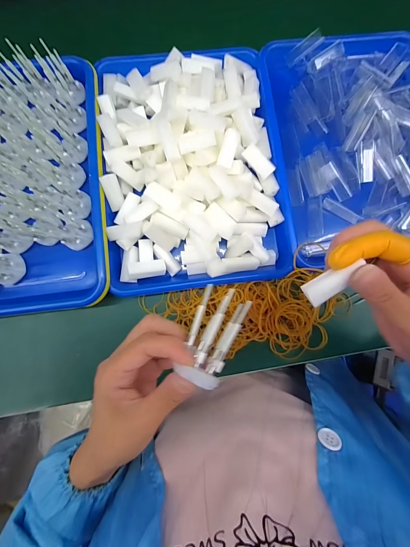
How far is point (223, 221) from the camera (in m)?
0.324
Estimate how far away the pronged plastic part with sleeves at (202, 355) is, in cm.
20.7
